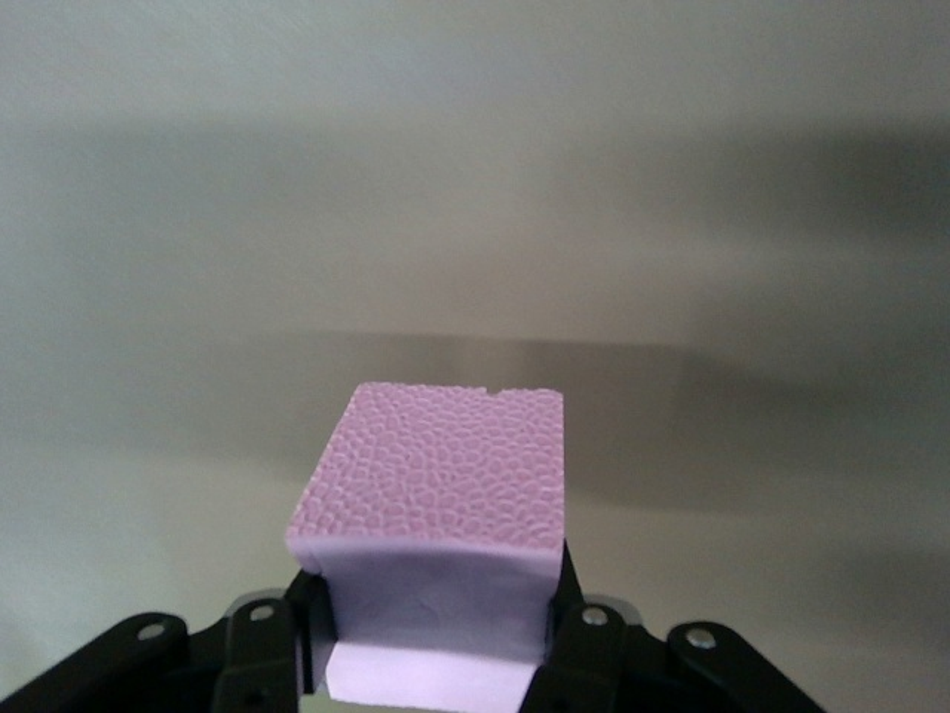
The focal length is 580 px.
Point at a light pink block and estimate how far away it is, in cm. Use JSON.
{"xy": [431, 511], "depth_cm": 12.2}
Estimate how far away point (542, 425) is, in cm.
14.4
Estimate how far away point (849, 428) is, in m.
0.23
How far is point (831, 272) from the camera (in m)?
0.20
